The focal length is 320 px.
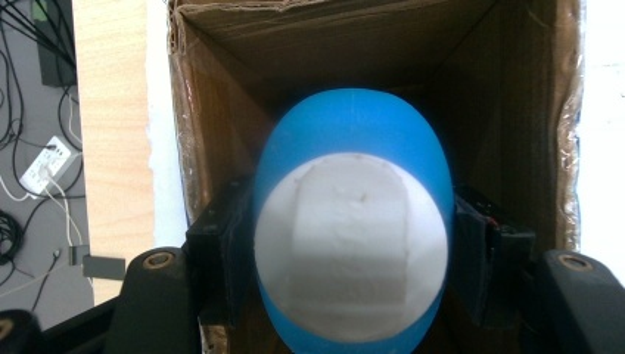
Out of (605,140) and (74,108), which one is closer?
(605,140)

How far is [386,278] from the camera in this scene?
0.207ft

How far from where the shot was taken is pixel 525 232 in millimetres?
65

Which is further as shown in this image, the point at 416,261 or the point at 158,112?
the point at 158,112

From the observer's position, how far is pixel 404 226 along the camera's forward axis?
0.063 metres

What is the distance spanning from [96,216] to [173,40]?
0.946 ft

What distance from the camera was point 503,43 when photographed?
0.099 m

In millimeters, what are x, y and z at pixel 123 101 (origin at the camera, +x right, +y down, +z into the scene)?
(-175, -71, 294)

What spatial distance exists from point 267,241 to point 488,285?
49 millimetres

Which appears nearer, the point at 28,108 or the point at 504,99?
the point at 504,99

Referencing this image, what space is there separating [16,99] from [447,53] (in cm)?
143.7

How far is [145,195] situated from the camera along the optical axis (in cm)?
29.5

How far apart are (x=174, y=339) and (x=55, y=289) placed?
1.422 meters

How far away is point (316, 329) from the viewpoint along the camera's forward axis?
0.212 ft

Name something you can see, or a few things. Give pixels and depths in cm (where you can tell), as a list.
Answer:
- cardboard box (221, 133): 11.0 cm
- blue cup (354, 140)

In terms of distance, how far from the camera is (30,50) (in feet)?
3.478

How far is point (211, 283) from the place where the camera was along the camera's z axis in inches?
2.77

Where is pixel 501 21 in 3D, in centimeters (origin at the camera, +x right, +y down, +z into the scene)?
(5.8, -4.8, 9.8)
